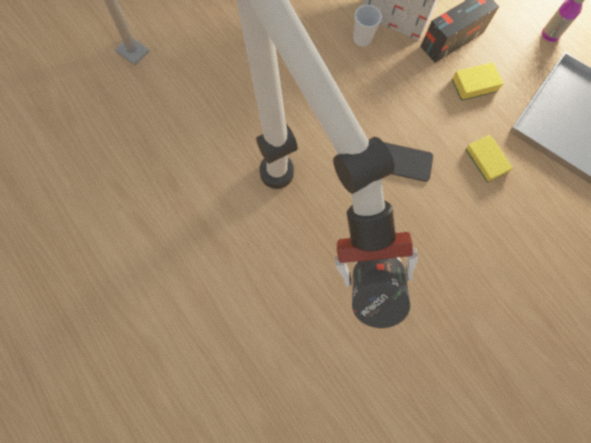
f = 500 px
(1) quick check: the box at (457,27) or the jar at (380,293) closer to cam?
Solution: The jar.
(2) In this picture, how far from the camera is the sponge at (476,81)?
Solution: ~1218 mm.
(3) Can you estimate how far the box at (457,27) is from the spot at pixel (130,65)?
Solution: ~805 mm.
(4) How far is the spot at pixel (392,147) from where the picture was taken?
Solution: ~1185 mm.
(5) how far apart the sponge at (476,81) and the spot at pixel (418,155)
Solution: ~244 mm.
